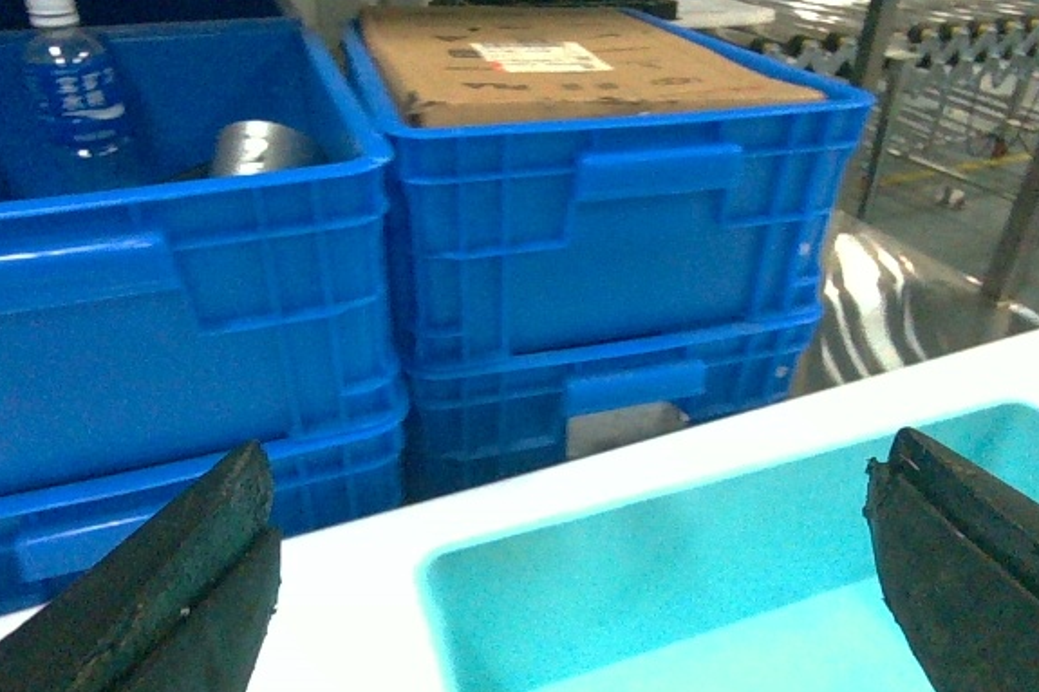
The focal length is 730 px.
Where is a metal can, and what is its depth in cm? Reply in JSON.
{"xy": [266, 149], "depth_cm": 51.5}
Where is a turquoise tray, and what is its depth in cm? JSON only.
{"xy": [465, 615], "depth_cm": 29.7}
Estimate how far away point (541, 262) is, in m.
0.453
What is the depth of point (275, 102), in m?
0.706
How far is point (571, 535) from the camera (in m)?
0.298
